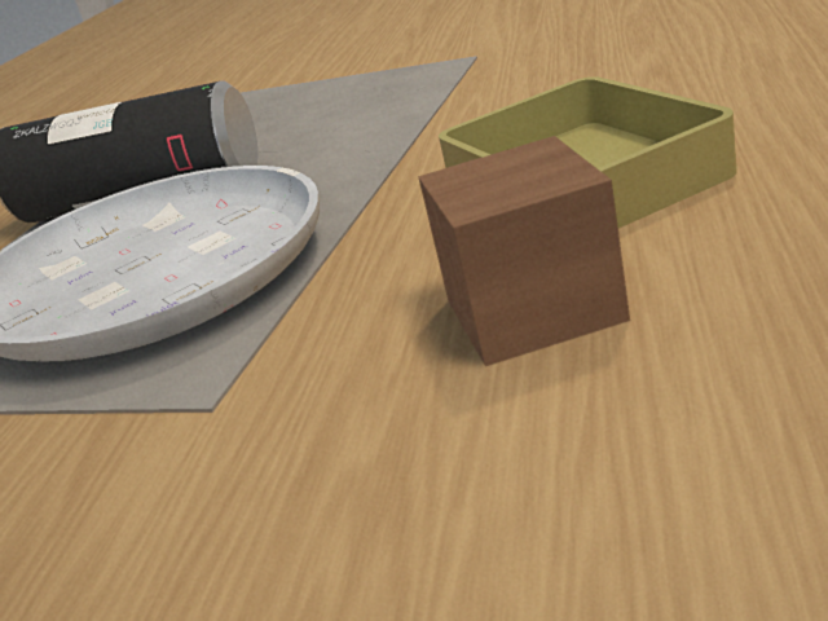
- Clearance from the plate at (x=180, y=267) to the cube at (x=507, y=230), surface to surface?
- Approximately 66 millimeters
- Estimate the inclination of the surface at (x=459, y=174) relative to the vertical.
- Approximately 90 degrees
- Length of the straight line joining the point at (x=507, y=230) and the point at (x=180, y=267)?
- Approximately 181 millimeters
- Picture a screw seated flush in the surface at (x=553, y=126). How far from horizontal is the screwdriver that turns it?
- Approximately 0 degrees
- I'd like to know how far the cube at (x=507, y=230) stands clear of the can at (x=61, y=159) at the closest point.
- Approximately 184 millimeters
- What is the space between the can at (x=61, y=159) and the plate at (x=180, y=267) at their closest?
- Approximately 7 millimeters
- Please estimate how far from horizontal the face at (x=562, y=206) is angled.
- Approximately 90 degrees
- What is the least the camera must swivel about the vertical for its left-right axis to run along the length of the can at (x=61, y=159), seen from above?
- Approximately 5 degrees
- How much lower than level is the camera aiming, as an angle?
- Approximately 28 degrees
